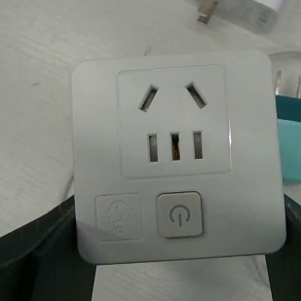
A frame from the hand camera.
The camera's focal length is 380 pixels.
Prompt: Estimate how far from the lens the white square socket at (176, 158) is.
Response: Close to 10.8 centimetres.

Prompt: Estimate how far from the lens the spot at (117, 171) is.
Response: Close to 10.8 centimetres.

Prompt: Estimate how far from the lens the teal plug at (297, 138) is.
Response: Close to 19.4 centimetres.

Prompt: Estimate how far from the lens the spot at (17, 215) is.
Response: Close to 23.8 centimetres.

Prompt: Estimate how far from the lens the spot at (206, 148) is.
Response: Close to 10.6 centimetres.

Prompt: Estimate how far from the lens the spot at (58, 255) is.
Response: Close to 9.8 centimetres.

